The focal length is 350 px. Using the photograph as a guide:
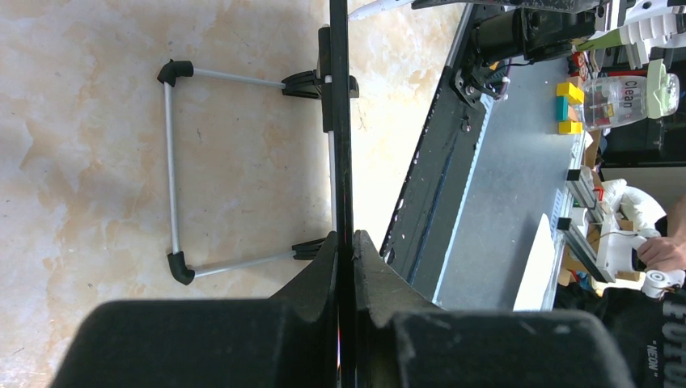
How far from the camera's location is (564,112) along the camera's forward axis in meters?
0.75

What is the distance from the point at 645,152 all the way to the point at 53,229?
5031mm

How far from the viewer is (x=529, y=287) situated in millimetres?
676

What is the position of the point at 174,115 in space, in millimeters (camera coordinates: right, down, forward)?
(-124, -56, 248)

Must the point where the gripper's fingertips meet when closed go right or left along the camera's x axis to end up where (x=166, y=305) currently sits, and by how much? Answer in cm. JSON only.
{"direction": "left", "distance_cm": 1.8}

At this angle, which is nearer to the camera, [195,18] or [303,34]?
[195,18]

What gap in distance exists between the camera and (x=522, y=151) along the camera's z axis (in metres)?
0.64

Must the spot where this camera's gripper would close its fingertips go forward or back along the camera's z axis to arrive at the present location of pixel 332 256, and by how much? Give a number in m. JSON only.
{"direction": "back", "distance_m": 0.038}

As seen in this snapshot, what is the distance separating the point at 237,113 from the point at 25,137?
0.13 meters

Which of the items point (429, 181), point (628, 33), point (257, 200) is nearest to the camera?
point (257, 200)

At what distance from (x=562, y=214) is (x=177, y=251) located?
2.717 ft

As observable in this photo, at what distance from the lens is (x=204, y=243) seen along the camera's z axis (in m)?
0.27

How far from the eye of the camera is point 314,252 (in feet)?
1.05

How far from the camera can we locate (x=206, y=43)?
26.2 cm

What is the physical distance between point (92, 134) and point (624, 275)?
3.860 feet

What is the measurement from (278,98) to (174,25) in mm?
93

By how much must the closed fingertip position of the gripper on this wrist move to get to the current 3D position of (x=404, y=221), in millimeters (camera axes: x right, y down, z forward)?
(67, 13, 275)

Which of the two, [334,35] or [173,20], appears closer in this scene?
[334,35]

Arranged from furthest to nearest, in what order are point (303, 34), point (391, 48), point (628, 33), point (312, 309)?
point (628, 33), point (391, 48), point (303, 34), point (312, 309)

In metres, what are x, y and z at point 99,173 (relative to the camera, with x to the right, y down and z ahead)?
(-0.158, -0.013, 0.220)

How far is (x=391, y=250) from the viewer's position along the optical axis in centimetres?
41.2

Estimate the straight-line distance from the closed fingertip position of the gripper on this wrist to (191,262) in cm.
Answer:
16.4

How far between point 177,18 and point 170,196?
12.8 centimetres

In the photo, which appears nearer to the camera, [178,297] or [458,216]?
[178,297]

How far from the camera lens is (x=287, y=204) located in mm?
314

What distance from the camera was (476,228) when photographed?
536mm

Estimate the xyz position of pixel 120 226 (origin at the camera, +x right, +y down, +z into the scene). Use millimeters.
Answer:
(-150, 22, 229)
